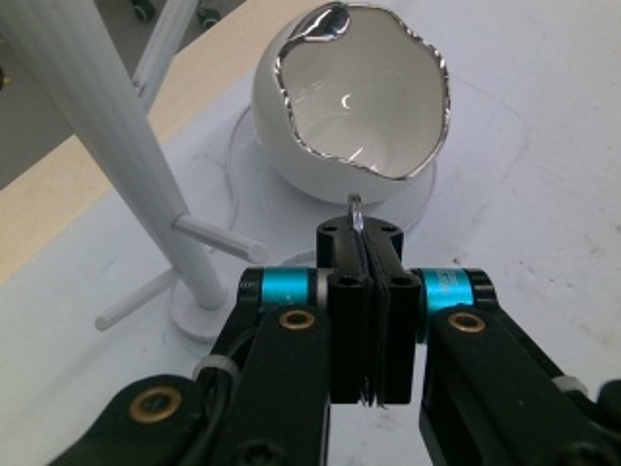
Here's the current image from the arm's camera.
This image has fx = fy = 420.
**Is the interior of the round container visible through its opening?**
Yes, it is visible.

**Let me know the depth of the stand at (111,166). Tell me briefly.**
Measured from the camera, the stand at (111,166) is 0.128 m away.

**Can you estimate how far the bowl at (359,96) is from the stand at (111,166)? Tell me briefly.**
The Euclidean distance from the stand at (111,166) to the bowl at (359,96) measures 0.236 m.

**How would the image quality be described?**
Slightly soft and grainy.

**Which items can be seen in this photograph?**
The photograph shows a round white bowl with a wavy silver rim, a white stand with pegs, a black gripper with blue parts, and a white work surface with a wooden edge.

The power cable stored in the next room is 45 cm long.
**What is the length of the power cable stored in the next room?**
The power cable is 45 cm long.

